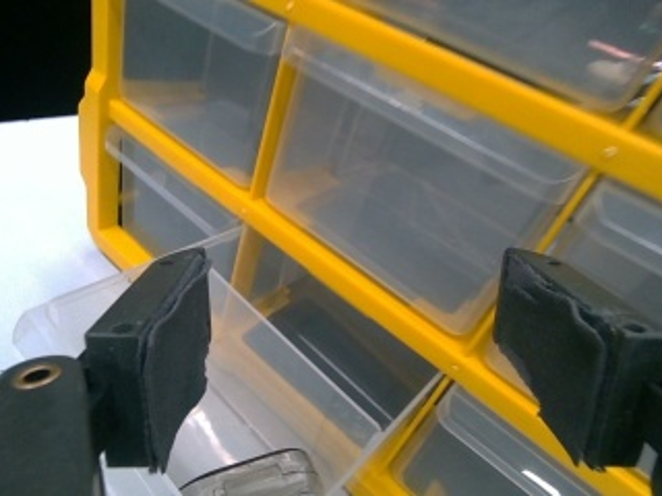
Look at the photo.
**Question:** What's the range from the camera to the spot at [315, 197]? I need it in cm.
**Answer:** 20.2 centimetres

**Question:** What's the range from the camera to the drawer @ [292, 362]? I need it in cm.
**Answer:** 18.7 centimetres

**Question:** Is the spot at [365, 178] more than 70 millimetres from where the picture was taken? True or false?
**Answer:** True

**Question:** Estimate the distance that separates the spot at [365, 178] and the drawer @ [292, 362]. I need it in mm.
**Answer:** 81 millimetres

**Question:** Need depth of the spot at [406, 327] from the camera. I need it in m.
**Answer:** 0.188 metres

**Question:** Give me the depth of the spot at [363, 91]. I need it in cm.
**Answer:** 15.9 centimetres

